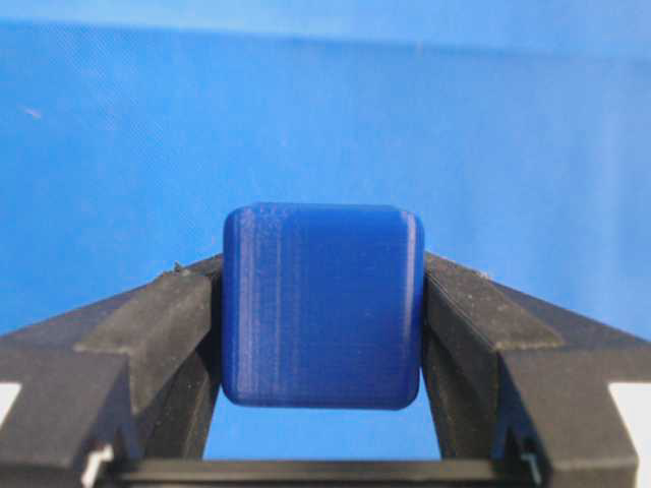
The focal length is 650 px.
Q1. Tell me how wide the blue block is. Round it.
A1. 4cm.

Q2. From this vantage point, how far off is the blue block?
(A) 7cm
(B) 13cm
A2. B

